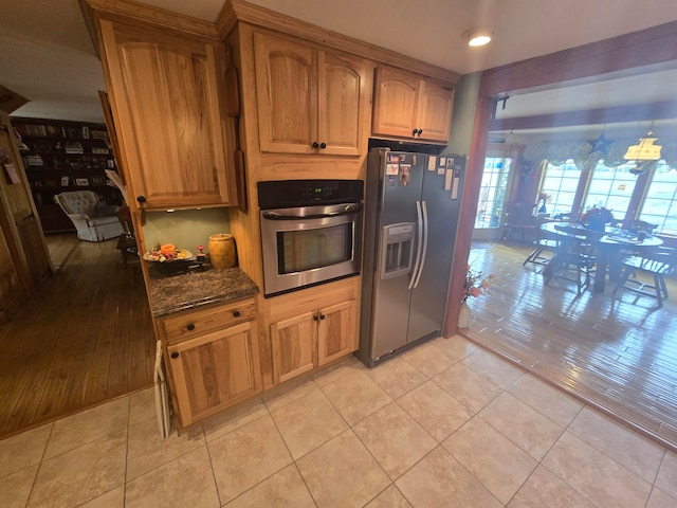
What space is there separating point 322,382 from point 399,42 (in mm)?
2385

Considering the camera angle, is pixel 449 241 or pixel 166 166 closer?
pixel 166 166

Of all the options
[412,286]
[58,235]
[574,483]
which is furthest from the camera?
[58,235]

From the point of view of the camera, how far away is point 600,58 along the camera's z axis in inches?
64.2

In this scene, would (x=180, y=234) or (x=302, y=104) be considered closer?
(x=302, y=104)

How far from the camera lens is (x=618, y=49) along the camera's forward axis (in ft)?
5.12

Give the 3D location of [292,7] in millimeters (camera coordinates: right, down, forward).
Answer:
(-221, -1182, 1347)

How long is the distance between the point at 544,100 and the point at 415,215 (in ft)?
8.43

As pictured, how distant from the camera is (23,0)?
1.38 meters

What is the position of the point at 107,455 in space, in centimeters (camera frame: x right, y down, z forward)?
(-132, 115, 160)

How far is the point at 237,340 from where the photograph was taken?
1.73 meters

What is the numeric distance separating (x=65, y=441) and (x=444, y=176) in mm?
3034

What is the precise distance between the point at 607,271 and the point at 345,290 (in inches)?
190

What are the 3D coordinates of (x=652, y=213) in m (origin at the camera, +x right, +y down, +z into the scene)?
(5.70, -0.74, 5.09)

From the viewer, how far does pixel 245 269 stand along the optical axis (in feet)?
6.24

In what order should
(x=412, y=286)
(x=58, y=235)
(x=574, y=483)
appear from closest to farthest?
(x=574, y=483), (x=412, y=286), (x=58, y=235)

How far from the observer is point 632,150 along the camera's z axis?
12.2 feet

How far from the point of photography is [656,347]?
8.87ft

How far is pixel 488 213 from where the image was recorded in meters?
6.69

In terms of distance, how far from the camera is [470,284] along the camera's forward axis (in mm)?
2787

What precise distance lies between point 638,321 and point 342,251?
370 cm

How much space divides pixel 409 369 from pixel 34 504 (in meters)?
2.31
